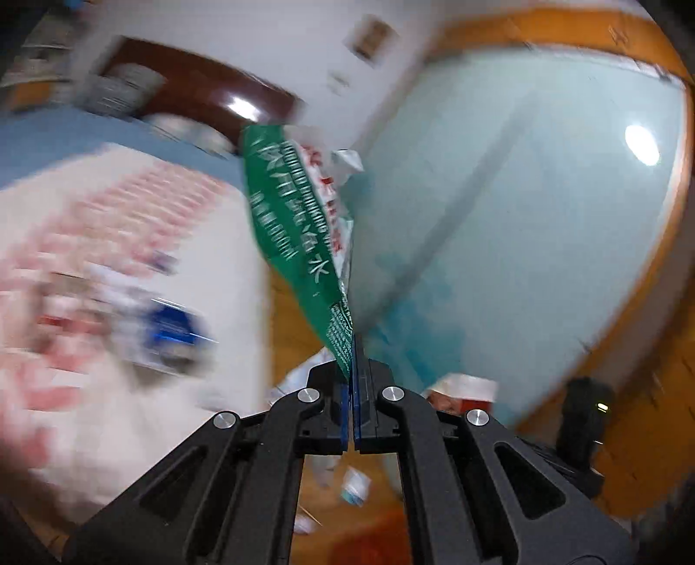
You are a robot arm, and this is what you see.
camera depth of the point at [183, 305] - 37.4 cm
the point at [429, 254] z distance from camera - 107.1 cm
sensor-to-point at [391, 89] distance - 189.1 cm
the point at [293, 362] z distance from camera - 113.3 cm
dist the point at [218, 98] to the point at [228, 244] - 162.6 cm
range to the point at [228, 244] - 62.3 cm
